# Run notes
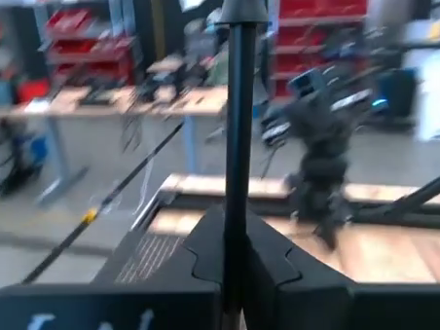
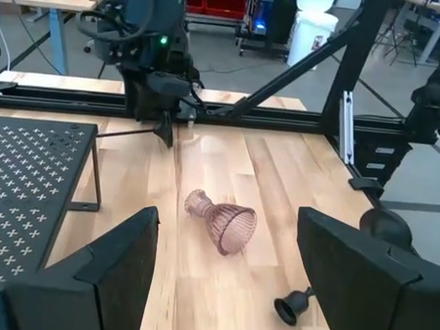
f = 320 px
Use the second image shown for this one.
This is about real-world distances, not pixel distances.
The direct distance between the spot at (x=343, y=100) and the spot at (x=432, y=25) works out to 4.60 metres.
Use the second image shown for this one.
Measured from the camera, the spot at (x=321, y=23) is 3.35 metres away.
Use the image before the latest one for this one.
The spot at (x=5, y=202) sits 2.48 metres from the camera.
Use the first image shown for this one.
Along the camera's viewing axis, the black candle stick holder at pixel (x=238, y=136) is 0.08 metres out.
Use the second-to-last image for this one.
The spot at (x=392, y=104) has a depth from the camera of 3.60 metres.
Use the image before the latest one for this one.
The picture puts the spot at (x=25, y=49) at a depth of 4.43 metres.
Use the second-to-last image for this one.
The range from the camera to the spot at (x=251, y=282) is 0.08 metres.
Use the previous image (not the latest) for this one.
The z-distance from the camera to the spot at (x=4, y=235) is 2.07 metres.
